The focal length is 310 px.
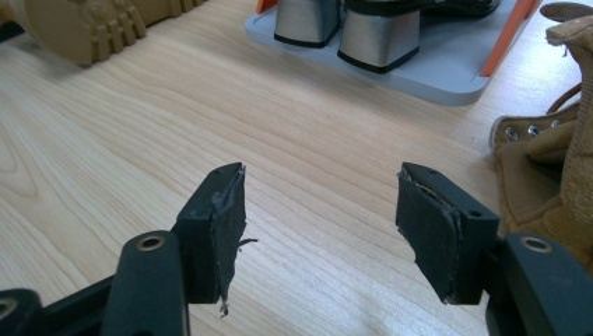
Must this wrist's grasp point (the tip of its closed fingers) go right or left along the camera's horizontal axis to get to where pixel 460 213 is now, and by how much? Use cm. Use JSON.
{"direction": "right", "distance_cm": 2.9}

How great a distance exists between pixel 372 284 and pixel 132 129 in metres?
0.212

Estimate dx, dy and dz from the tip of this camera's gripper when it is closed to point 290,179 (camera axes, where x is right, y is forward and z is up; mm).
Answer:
(-12, 83, -1)

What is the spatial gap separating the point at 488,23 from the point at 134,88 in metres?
0.334

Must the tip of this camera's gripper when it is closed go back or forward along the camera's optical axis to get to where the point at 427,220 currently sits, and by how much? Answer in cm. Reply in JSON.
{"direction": "back", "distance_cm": 3.1}

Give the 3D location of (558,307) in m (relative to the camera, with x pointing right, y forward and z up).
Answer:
(0.042, 0.049, -0.022)

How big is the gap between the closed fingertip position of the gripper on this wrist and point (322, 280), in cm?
6.4

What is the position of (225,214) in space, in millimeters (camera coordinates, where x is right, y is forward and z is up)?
(-18, 76, -12)

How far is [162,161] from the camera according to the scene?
216 mm

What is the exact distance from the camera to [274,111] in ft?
0.787

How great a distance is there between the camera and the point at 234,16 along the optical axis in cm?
36.1

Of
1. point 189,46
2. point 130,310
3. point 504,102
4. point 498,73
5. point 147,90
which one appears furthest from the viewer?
point 189,46

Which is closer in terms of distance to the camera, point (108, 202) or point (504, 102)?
point (108, 202)

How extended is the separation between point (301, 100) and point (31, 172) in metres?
0.208

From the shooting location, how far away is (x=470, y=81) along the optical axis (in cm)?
22.5

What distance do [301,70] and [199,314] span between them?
20.8 centimetres

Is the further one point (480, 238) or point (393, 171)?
point (393, 171)

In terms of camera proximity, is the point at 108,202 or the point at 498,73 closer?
the point at 108,202

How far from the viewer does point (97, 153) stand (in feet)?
0.749

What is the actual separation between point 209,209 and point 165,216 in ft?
0.425

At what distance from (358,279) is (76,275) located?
0.152 metres

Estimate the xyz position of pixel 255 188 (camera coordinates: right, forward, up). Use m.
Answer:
(-0.026, 0.193, -0.013)

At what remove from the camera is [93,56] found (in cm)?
31.3

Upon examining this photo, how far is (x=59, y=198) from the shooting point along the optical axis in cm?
20.3

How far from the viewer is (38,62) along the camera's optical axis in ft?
1.094

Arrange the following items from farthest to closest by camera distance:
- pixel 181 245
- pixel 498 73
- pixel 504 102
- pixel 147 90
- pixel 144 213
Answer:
pixel 147 90 > pixel 498 73 > pixel 504 102 > pixel 144 213 > pixel 181 245

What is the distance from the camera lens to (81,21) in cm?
29.0
